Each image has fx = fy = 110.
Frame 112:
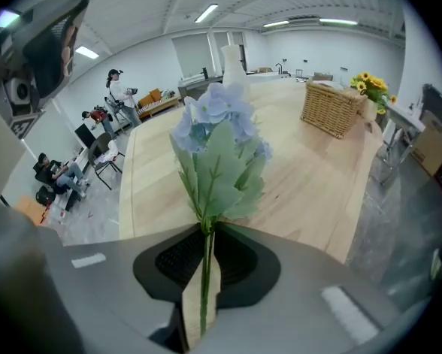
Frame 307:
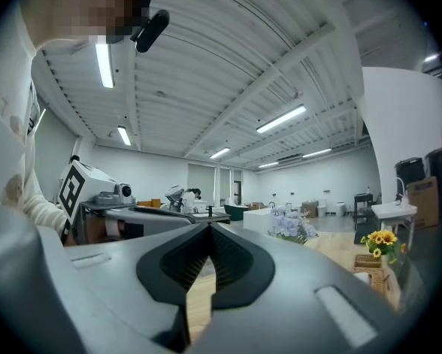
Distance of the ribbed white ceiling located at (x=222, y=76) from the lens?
143.4 centimeters
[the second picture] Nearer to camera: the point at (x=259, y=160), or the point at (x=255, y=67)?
The point at (x=255, y=67)
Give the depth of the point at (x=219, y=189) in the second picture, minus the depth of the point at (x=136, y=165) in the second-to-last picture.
510.3 centimeters
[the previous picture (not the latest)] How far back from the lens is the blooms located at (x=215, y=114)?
8.3 centimeters
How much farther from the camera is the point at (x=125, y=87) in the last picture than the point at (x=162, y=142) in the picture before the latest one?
99.8 centimeters
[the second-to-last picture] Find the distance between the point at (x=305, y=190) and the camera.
14.1 centimeters
